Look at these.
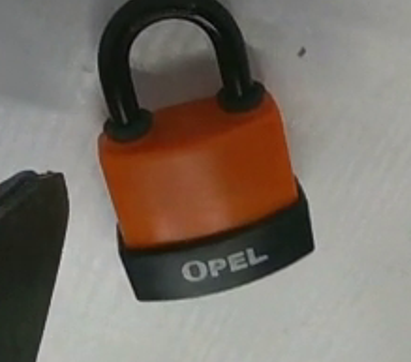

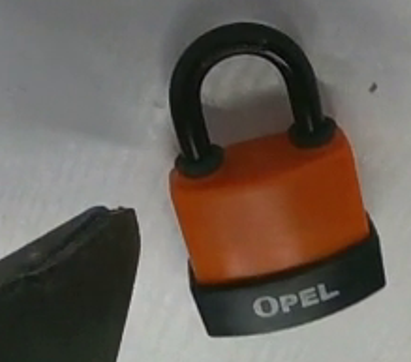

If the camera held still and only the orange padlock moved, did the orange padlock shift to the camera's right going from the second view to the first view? no
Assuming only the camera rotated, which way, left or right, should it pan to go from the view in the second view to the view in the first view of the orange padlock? right
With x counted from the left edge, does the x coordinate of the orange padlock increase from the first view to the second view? yes
